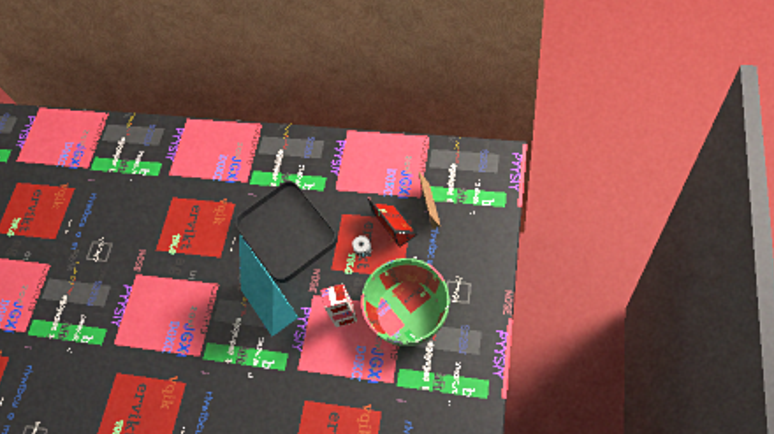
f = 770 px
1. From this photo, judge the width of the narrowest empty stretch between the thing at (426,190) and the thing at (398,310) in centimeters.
7.4 cm.
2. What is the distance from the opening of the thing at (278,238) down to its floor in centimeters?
1.6 cm.
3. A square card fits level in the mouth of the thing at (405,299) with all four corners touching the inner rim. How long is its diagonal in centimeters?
11.9 cm.
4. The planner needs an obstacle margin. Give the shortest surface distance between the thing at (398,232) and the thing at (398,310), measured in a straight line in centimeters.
4.1 cm.
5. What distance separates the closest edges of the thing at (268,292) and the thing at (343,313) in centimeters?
5.2 cm.
